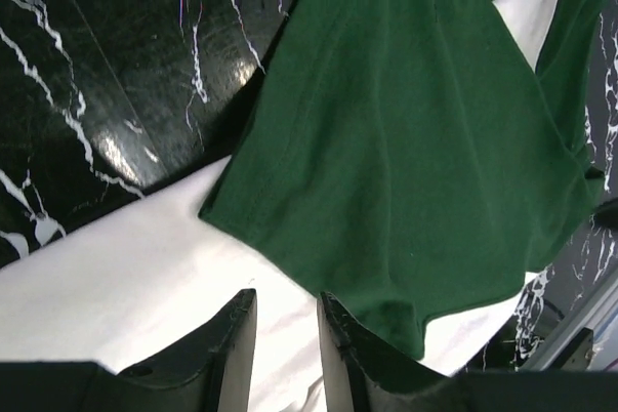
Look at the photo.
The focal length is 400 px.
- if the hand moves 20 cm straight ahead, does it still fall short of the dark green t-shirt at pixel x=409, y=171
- no
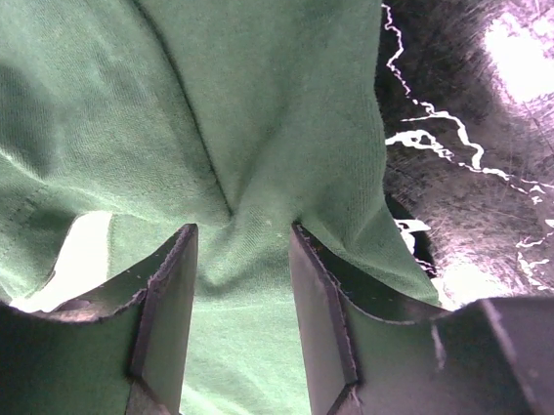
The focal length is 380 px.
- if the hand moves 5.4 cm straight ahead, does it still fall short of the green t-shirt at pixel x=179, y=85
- no
